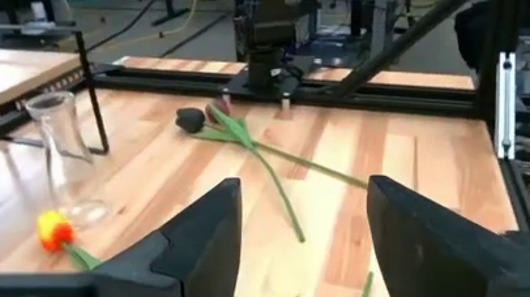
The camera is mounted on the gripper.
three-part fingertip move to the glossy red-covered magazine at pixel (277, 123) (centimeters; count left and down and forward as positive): No glossy red-covered magazine in view
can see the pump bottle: Nope
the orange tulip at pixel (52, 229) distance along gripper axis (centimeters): 25.6
